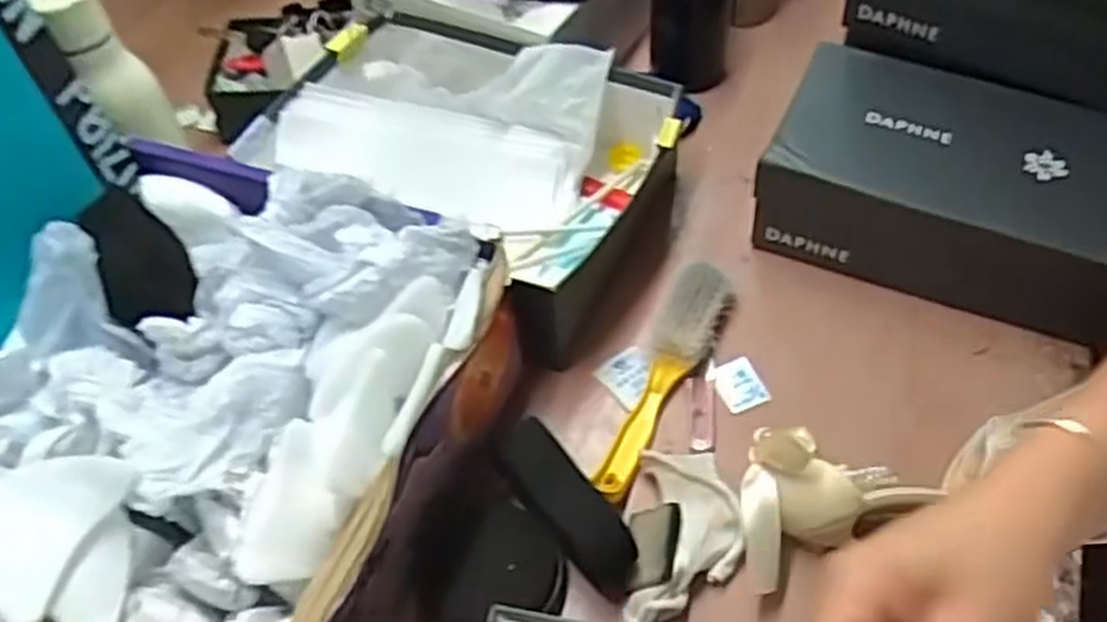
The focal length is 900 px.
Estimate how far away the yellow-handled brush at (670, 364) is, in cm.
69.2
